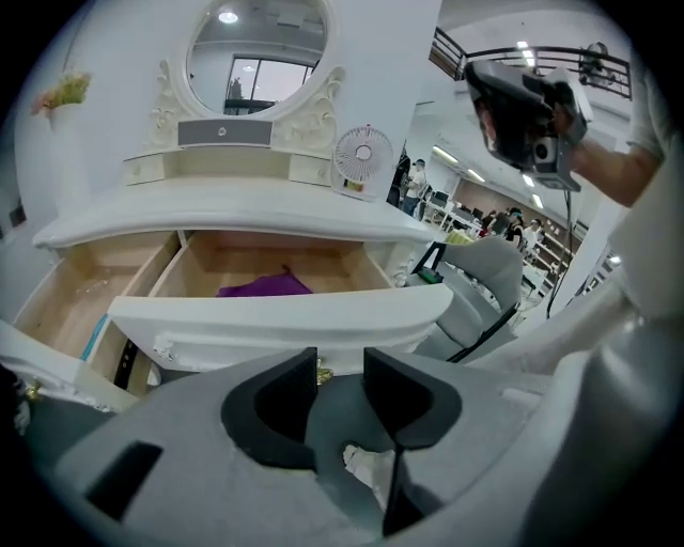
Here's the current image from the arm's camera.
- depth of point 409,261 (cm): 38.0
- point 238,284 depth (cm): 26.8
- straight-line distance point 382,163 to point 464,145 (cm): 515.8
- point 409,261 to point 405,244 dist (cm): 6.3
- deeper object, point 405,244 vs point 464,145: point 464,145
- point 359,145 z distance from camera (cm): 33.8
